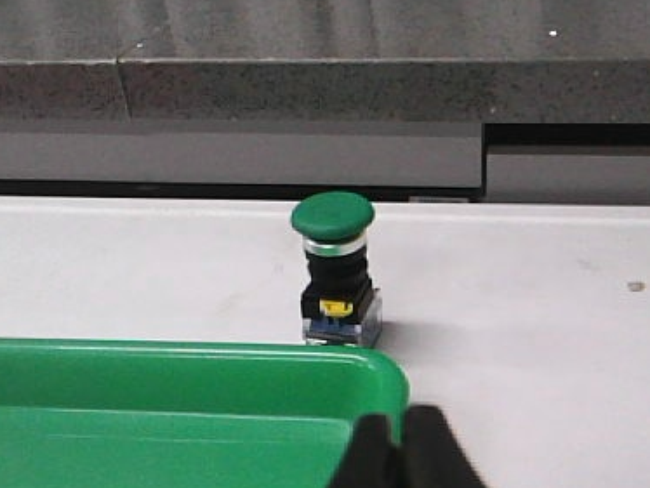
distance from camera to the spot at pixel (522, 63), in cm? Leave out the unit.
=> 48.3
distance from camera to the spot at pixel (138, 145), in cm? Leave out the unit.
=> 58.4
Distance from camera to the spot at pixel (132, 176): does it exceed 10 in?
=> yes
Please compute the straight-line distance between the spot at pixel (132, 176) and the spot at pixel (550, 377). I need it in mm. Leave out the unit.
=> 333
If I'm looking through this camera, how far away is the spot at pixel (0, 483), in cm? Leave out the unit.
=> 36.6
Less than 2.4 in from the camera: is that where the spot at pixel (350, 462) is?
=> no
